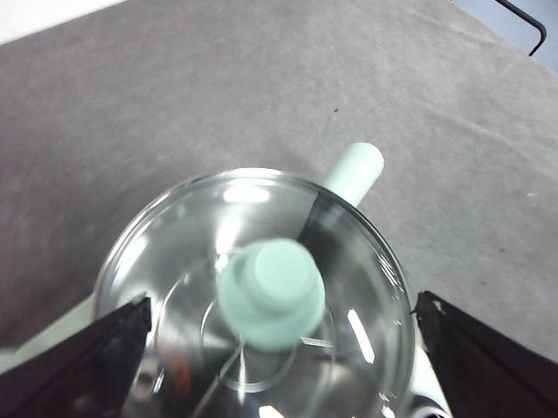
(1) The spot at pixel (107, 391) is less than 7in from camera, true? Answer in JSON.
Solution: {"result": true}
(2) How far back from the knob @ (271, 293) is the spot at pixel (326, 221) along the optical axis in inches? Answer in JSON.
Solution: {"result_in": 2.9}
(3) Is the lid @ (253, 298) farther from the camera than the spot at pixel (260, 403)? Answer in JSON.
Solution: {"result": false}
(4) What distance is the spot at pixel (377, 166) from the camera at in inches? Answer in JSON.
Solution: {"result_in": 11.8}
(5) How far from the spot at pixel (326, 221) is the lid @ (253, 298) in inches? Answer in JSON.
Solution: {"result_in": 3.3}
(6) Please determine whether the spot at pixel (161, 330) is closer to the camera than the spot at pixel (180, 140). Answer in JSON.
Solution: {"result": true}
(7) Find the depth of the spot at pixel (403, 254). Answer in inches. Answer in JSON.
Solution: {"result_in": 15.8}
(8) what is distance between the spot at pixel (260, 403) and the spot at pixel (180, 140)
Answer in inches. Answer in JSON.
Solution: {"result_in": 11.5}
